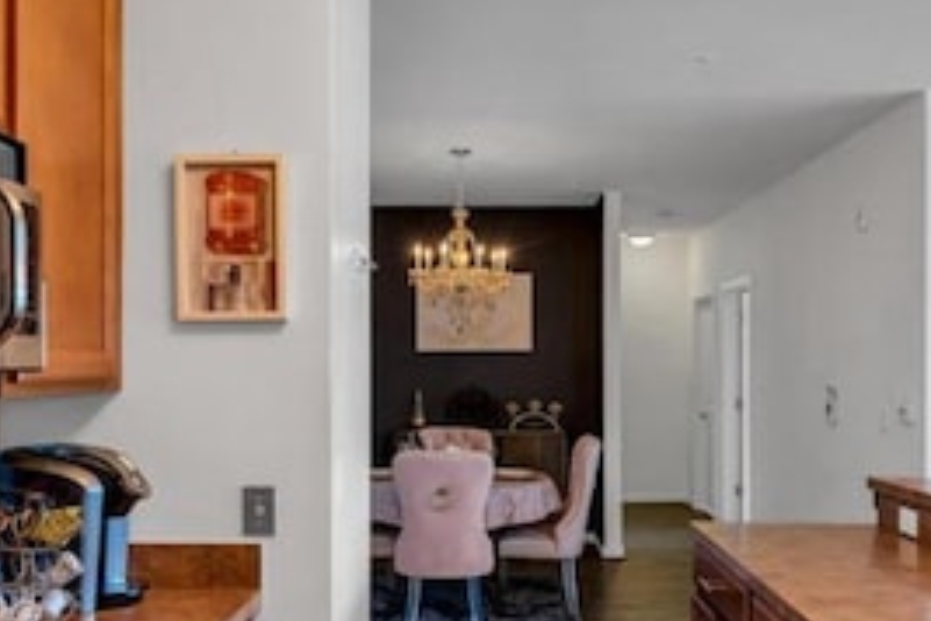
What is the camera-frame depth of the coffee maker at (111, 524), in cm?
230.1
